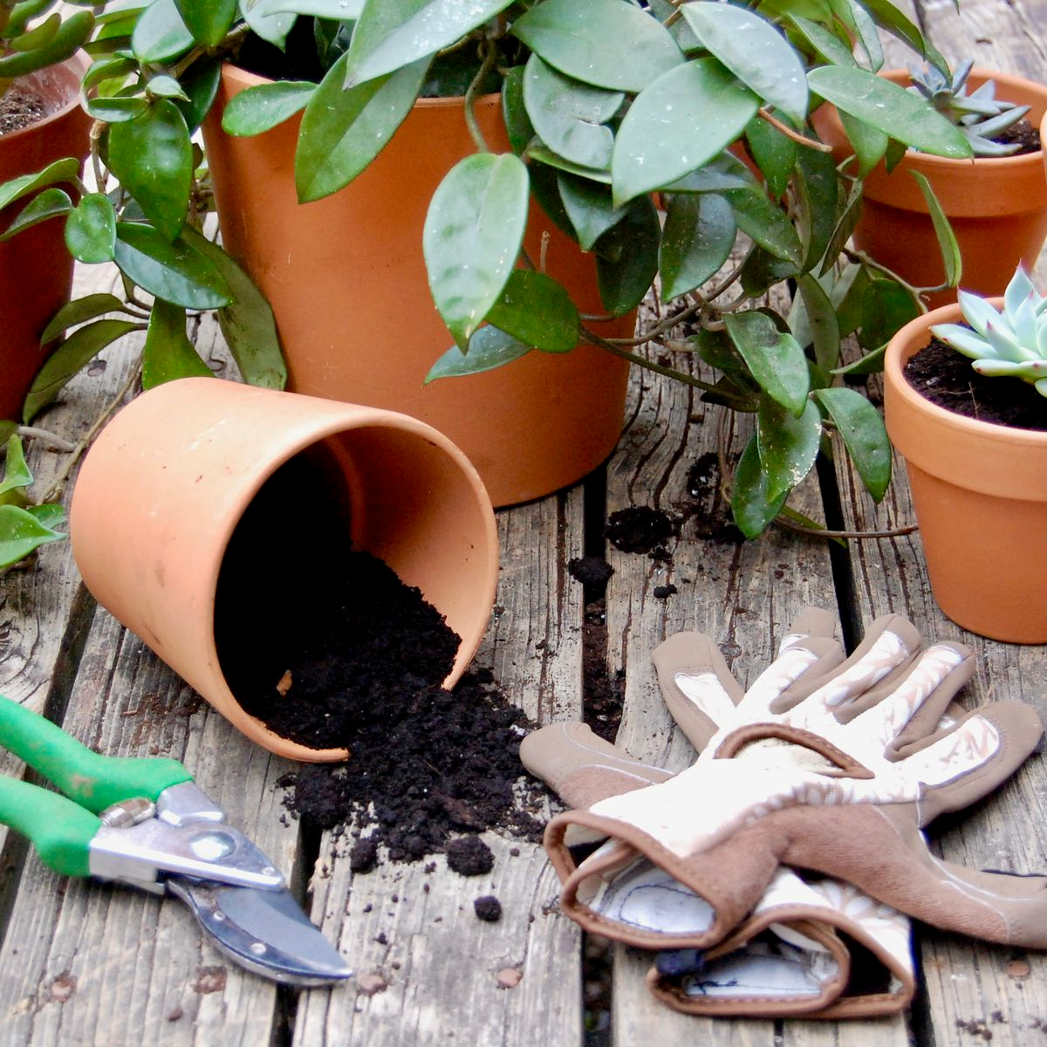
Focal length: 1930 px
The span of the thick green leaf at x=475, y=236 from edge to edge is 0.049 m.
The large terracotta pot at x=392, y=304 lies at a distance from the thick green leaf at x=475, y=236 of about 0.167 m.
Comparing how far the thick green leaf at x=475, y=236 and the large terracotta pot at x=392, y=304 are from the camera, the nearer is the thick green leaf.
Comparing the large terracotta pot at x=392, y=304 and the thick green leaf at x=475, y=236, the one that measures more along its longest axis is the large terracotta pot.
